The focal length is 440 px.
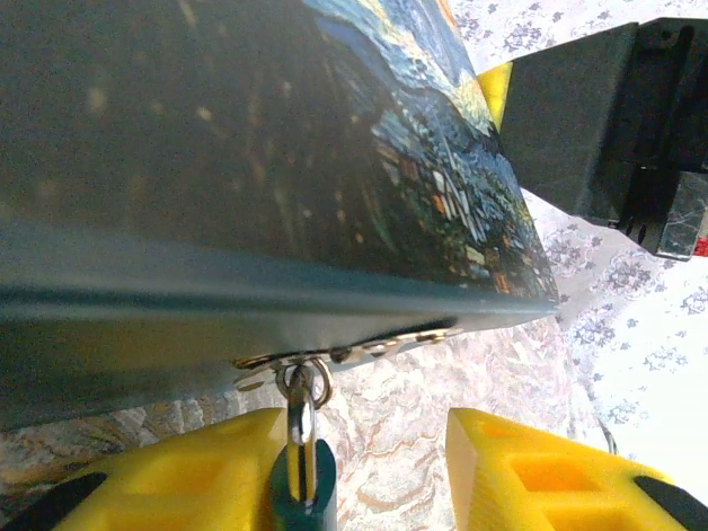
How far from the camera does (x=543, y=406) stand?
1.181 feet

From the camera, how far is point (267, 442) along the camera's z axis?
0.251 ft

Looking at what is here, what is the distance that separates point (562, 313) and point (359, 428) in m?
0.543

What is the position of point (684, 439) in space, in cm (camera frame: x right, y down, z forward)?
(42.8, 22.5, 55.9)

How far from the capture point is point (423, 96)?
0.100m

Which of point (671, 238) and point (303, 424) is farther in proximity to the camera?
point (671, 238)

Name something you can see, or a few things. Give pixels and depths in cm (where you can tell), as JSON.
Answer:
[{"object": "metal latch", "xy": [333, 357]}, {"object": "padlock", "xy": [301, 496], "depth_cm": 7.1}, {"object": "box", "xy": [220, 164]}]

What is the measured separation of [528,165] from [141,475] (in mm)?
140

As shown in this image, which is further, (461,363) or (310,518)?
(461,363)

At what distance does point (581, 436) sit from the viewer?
43.7cm

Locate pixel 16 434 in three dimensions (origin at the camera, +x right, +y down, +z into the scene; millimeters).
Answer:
(-57, 29, 75)

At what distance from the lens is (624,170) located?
0.143m

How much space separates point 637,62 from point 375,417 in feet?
0.481

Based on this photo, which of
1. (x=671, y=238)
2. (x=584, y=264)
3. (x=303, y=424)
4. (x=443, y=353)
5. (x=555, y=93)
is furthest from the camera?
(x=584, y=264)

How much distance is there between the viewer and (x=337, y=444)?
0.139 metres

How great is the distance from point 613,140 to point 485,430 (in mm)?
113

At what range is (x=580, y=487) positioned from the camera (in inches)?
2.62

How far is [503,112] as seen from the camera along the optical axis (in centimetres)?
14.8
